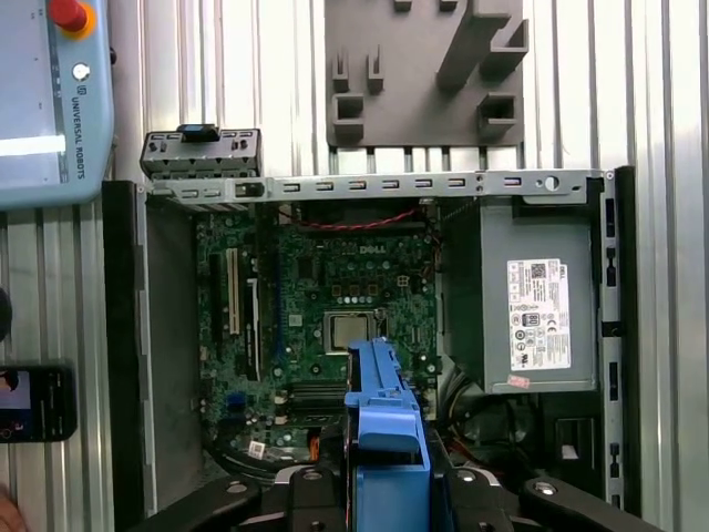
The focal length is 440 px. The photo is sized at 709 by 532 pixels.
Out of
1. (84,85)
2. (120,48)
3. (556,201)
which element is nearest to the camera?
(556,201)

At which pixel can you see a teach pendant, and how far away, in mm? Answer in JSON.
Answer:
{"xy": [50, 100], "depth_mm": 425}

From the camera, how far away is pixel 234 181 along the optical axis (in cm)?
29.2

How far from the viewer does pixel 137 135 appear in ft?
1.521

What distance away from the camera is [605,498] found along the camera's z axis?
299mm

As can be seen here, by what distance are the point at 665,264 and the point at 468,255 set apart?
10.71 inches

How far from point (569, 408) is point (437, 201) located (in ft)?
0.597

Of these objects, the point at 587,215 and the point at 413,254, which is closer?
the point at 587,215

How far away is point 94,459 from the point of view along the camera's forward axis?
1.528 feet

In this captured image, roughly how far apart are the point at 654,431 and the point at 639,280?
0.536 feet

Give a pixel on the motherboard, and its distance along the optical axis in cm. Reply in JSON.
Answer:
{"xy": [342, 298], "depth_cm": 44.4}

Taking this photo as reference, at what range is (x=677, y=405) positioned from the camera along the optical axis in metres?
0.466

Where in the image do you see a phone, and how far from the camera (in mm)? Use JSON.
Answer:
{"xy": [34, 405], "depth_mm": 452}

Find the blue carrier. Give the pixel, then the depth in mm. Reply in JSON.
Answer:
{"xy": [383, 416], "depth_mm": 129}

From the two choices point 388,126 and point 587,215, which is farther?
point 388,126

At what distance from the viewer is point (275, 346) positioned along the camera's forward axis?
419 mm

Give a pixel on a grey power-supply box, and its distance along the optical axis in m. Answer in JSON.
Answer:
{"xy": [536, 309], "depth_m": 0.306}

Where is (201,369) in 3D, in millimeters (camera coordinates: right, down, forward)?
(-156, 100, 444)

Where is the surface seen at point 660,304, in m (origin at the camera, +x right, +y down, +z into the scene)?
(0.328, 0.035, 0.465)

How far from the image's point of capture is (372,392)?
0.160 meters

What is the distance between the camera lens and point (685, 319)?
0.465m

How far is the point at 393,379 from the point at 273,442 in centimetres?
30.6
